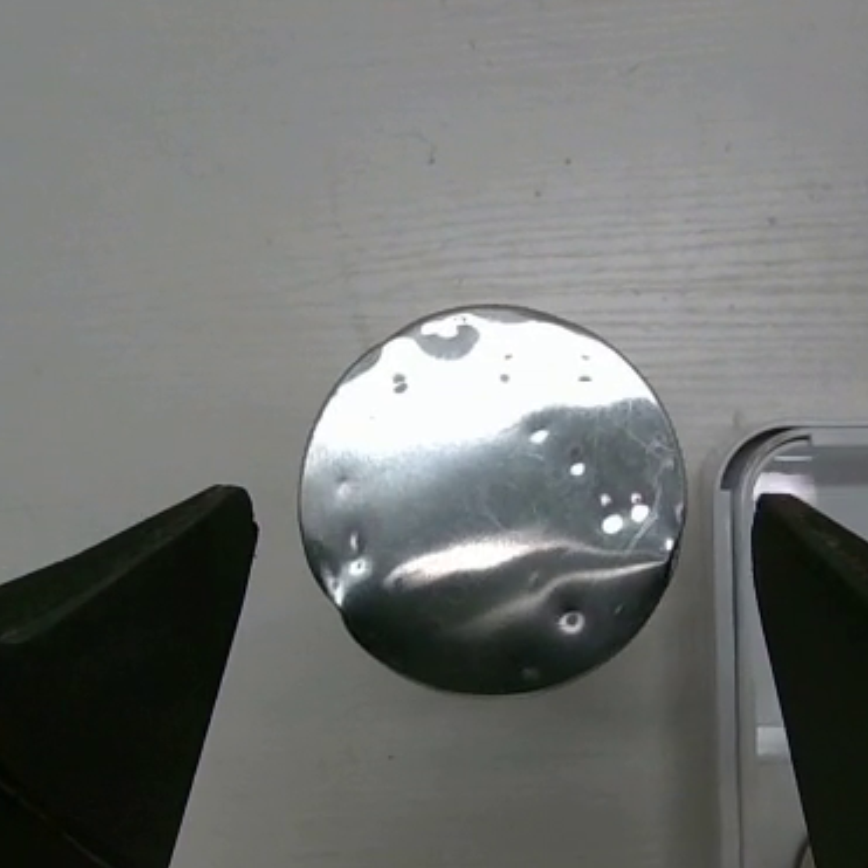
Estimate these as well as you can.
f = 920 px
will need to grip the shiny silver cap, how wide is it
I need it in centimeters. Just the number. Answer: 5.6
